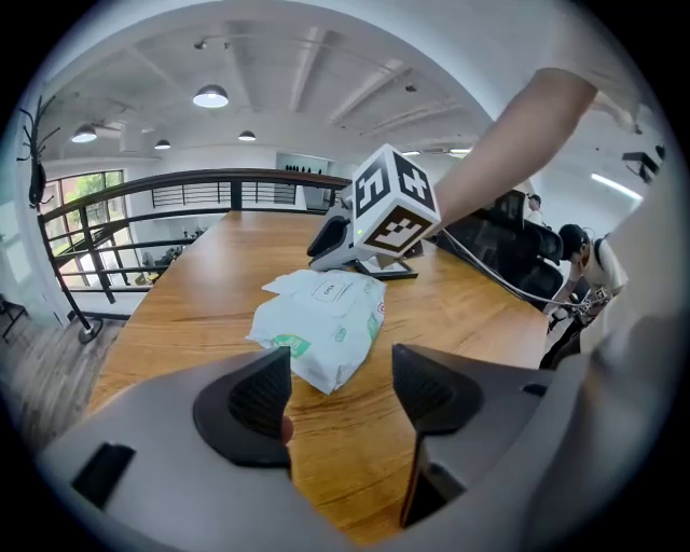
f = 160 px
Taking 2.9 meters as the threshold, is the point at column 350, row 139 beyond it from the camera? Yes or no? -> Yes
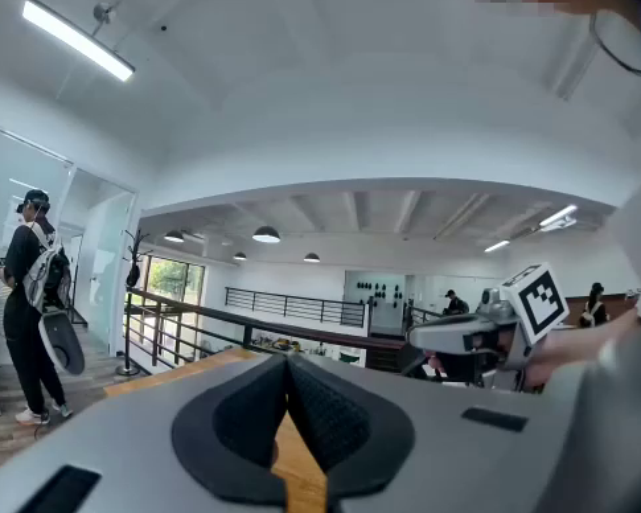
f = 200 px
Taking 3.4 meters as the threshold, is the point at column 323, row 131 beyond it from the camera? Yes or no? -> No
